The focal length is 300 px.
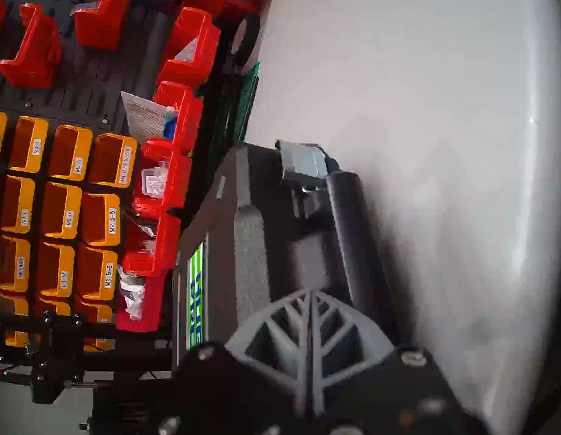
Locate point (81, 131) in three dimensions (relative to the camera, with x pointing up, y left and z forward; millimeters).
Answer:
(147, 343, 486)

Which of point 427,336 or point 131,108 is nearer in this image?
point 427,336

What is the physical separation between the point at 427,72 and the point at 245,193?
0.531ft

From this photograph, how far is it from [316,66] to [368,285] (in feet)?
1.01

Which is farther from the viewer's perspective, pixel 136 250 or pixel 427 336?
pixel 136 250

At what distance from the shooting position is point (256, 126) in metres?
0.49

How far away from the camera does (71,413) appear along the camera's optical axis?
0.66m

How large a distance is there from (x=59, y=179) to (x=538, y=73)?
0.64 metres

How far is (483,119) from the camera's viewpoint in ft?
0.52

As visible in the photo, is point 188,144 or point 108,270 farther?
point 108,270

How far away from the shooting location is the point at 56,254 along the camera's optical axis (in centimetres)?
49.5

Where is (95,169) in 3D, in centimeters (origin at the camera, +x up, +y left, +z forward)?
(8.7, 34.2, 53.2)

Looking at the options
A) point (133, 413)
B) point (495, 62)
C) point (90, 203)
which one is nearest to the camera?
point (495, 62)

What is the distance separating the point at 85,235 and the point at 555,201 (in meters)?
0.63

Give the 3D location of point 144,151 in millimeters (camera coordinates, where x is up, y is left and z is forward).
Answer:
(113, 235, 505)

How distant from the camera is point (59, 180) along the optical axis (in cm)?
49.4

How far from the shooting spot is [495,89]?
0.15 metres

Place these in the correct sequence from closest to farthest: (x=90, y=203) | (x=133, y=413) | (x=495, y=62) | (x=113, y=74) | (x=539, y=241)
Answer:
1. (x=539, y=241)
2. (x=495, y=62)
3. (x=133, y=413)
4. (x=90, y=203)
5. (x=113, y=74)

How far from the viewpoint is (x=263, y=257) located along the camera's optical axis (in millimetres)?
154

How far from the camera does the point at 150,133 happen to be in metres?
0.54

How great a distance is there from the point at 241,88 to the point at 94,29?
0.29 metres

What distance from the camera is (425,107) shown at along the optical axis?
0.20 m

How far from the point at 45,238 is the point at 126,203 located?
0.506 ft
